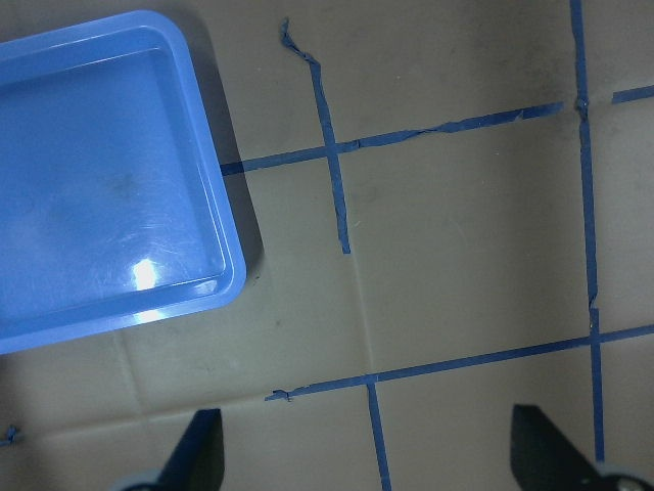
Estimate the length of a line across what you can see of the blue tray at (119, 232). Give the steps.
Actual span ≈ 26.1 cm
Opposite edges: (62, 29), (126, 325)
Apparent span = √((126 − 62)² + (325 − 29)²) = 303 px
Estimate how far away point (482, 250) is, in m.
0.468
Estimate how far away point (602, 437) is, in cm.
51.8
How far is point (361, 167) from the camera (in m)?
0.448
